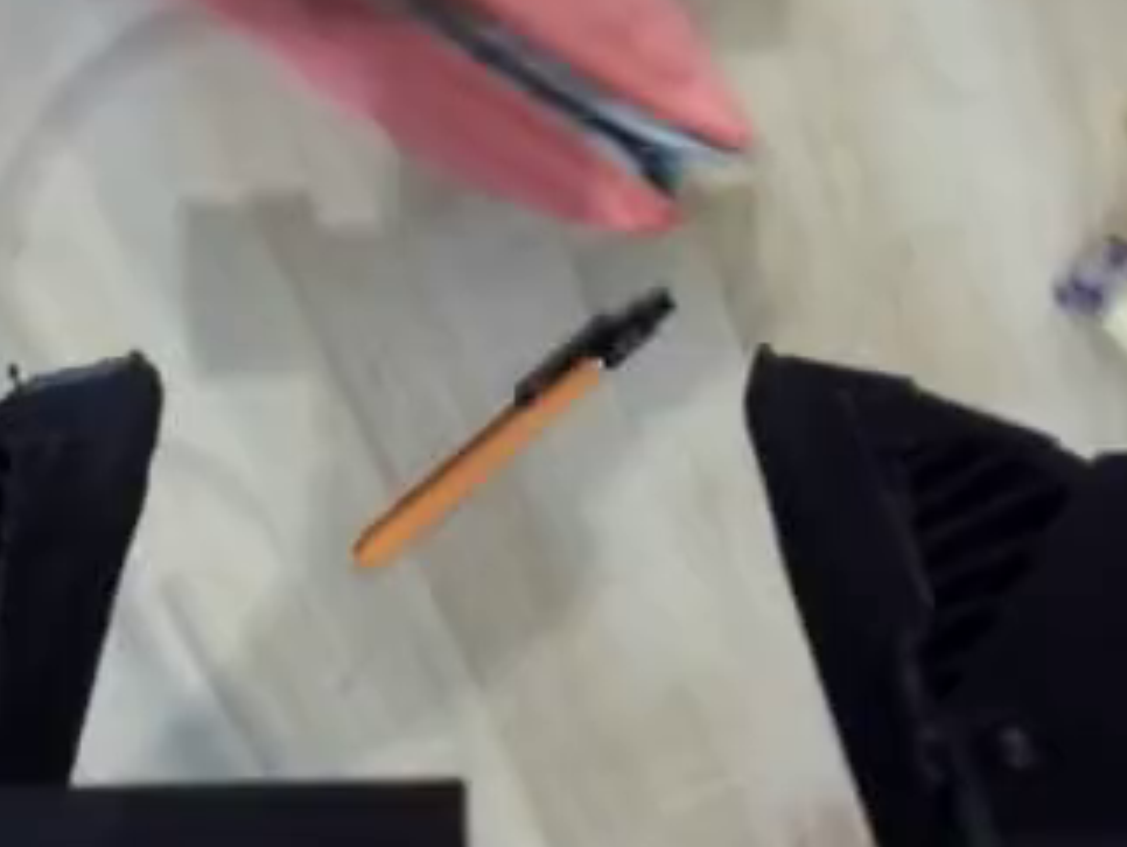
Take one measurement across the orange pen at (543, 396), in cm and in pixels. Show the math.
Real size ≈ 14.5 cm
Edges: (356, 562), (663, 291)
Size in the image = sqrt((663 - 356)^2 + (562 - 291)^2) = 409 px
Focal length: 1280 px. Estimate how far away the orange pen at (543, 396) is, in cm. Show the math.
Depth = focal length * real size / size in the image = 1280 * 14.5 / 409 = 45.4 cm
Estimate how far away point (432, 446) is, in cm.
45.4
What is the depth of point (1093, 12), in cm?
43.2
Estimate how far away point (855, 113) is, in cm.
43.4
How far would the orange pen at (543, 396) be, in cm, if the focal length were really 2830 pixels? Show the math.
Depth = focal length * real size / size in the image = 2830 * 14.5 / 409 = 100.3 cm
